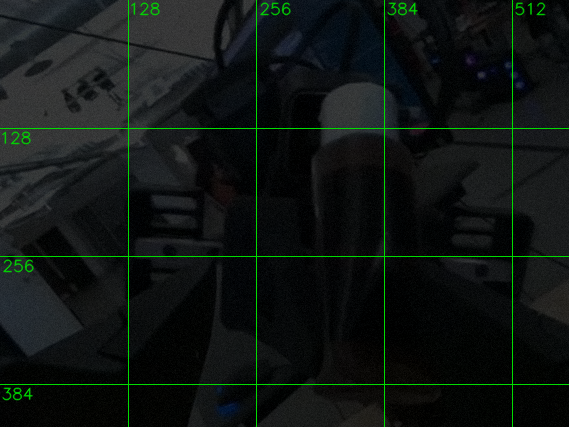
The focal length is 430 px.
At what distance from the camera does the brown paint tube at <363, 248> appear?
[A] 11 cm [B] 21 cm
[A]
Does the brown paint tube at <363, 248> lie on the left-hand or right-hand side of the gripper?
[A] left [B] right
[B]
